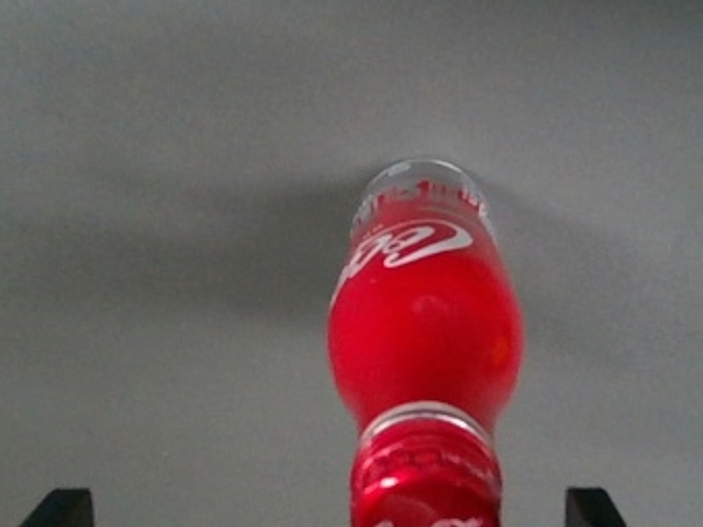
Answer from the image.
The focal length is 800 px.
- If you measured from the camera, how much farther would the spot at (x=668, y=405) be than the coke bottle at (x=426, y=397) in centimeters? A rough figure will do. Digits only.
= 17
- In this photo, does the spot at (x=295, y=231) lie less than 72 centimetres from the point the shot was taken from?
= Yes
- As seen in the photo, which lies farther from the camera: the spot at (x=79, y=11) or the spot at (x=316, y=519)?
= spot at (x=316, y=519)
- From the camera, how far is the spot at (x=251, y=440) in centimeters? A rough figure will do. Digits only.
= 35
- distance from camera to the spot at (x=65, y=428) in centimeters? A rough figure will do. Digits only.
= 35
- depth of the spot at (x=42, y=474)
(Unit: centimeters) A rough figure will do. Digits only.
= 36
